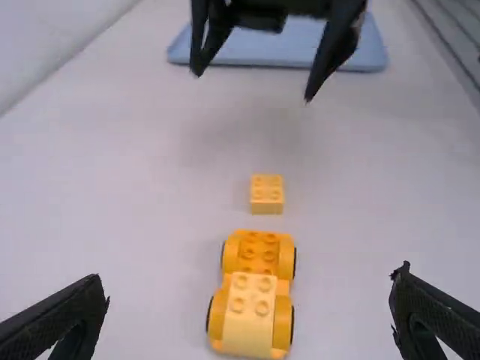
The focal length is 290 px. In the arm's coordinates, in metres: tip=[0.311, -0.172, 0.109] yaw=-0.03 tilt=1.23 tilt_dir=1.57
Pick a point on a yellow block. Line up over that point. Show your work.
Yellow block: pixel (247, 337)
Spot straight below the gripper: below the picture
Offset right in the picture ≈ -0.012 m
Offset up in the picture ≈ 0.019 m
Picture right, in the arm's axes = (cos(yaw), sin(yaw)) = (cos(-0.03), sin(-0.03)) = (1.000, -0.030)
Picture up, in the arm's axes = (-sin(yaw), cos(yaw)) = (0.030, 1.000)
Move = offset right × picture right + offset up × picture up = -0.012 × (1.000, -0.030) + 0.019 × (0.030, 1.000) = (-0.011, 0.019) m
Goal = tip + move = (0.311, -0.172) + (-0.011, 0.019) = (0.300, -0.153) m
Length of the move = √((-0.011)² + 0.019²) = 0.022 m
Lined up to begin with (within 0.02 m)? 0.022 ≥ 0.02, so no
